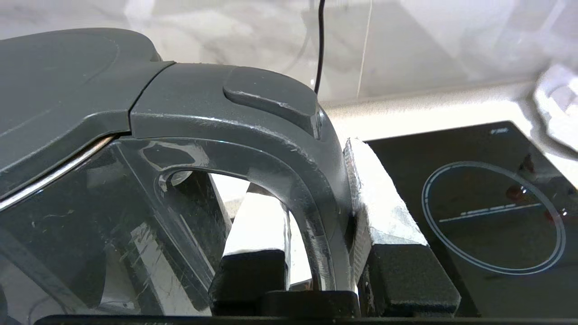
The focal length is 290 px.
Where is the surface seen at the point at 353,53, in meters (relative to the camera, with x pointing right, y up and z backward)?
(0.109, 0.187, -0.478)

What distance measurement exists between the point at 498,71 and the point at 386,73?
0.740 ft

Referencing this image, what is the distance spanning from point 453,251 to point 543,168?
0.786 ft

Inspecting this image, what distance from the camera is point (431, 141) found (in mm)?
529

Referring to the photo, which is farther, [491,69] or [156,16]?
[491,69]

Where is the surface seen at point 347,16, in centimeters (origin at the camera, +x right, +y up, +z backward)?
(8.9, 22.3, -43.1)

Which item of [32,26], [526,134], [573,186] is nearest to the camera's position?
[32,26]

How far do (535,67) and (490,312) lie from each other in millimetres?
480

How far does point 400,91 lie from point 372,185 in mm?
521

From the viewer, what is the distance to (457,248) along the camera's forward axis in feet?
1.32

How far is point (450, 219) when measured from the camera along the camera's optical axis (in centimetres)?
43.0

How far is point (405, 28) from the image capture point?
1.499 feet

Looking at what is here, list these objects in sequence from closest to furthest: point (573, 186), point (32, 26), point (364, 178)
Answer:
point (364, 178) < point (32, 26) < point (573, 186)

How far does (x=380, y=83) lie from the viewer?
0.53 m

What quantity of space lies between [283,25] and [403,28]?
190mm

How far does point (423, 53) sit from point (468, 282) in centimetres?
36.3

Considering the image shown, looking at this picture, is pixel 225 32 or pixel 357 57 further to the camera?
pixel 357 57

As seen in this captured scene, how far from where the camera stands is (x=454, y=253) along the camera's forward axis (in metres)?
0.40

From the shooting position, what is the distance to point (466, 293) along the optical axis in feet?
1.20

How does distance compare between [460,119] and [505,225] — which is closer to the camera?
[505,225]

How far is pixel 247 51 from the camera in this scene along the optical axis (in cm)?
45.1

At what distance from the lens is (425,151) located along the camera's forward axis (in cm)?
51.5

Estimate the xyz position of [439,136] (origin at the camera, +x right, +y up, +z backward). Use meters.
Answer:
(0.279, 0.056, -0.534)
